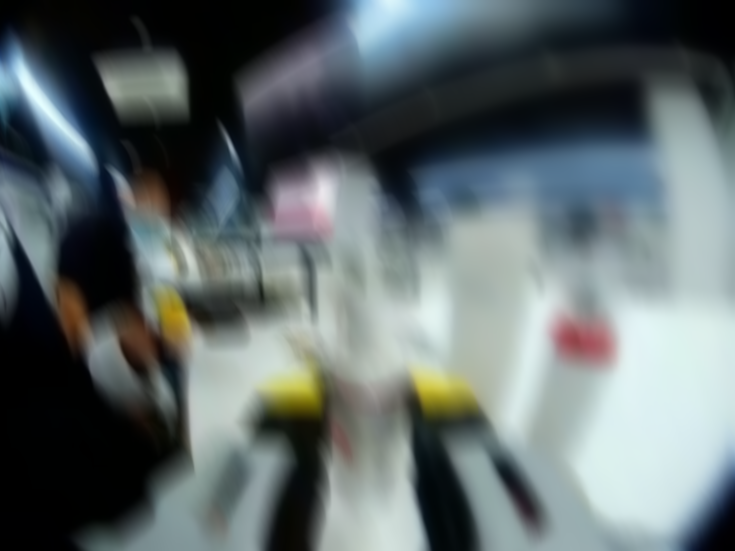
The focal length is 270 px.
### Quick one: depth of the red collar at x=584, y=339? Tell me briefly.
It's 0.09 metres away.

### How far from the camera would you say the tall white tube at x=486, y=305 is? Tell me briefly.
Its depth is about 0.13 metres.

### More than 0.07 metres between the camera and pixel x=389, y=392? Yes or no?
yes

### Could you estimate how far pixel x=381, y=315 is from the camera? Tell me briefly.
That's 0.09 metres.

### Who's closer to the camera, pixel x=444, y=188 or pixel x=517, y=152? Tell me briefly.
That would be pixel x=517, y=152.

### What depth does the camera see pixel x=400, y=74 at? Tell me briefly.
2.27 metres, roughly.

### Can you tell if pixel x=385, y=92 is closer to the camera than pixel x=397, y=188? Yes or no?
yes

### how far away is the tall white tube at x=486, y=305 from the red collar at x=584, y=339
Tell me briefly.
0.06 metres

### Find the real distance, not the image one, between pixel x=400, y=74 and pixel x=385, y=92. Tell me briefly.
Roughly 0.41 metres in a straight line.

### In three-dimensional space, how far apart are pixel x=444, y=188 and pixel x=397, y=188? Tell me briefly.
That's roughly 1.04 metres.

